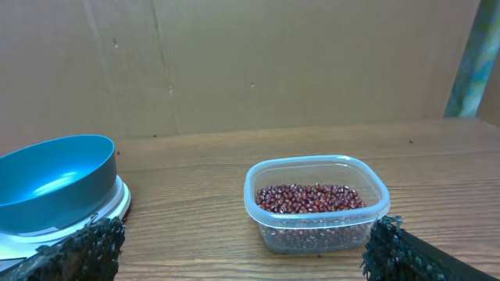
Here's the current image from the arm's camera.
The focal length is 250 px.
[request] Could the fingertips reach the white scale @ (18, 245) by traveling at most 16 cm in a straight line? (yes/no)
[reply] no
[request] Should the gripper move right or left so that it ends up farther from the blue bowl @ (58, 174)?
[reply] right
[request] To drag the white scale @ (18, 245) across to the blue bowl @ (58, 174), does it go up or down in the image?
[reply] up
